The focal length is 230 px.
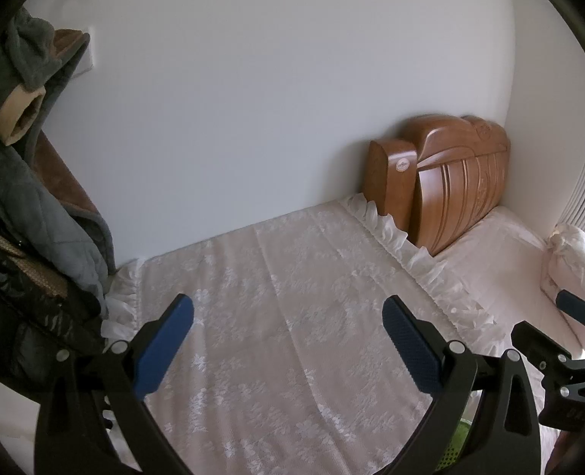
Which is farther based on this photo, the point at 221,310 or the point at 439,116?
the point at 439,116

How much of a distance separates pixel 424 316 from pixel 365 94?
52.5cm

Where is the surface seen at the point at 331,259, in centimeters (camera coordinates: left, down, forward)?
(-8.2, 4.7, 49.0)

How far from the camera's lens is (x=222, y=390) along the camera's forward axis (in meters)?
0.290

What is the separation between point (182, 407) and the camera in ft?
0.845

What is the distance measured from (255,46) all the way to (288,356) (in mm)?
562

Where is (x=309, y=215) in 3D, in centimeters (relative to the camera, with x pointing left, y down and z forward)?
(-4.4, -5.7, 59.8)

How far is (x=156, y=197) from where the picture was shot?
0.424 m

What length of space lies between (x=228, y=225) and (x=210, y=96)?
0.298 metres

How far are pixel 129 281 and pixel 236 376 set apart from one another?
315mm

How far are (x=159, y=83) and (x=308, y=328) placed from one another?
1.680 feet

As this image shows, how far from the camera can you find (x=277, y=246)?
518mm

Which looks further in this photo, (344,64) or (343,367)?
(344,64)

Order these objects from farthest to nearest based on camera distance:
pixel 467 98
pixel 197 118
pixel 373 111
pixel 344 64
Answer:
pixel 467 98 → pixel 373 111 → pixel 344 64 → pixel 197 118

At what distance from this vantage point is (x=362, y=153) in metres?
0.594

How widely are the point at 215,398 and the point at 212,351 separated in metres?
0.082

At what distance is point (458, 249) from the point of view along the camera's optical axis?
2.979ft

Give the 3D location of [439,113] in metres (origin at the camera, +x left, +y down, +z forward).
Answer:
(-0.531, -0.443, 0.630)

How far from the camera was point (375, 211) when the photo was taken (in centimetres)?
58.7

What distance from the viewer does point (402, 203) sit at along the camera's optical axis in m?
0.619

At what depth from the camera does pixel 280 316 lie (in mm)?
393

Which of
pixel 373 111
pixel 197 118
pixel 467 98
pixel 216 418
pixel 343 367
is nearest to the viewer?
pixel 216 418

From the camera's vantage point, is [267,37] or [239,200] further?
[239,200]
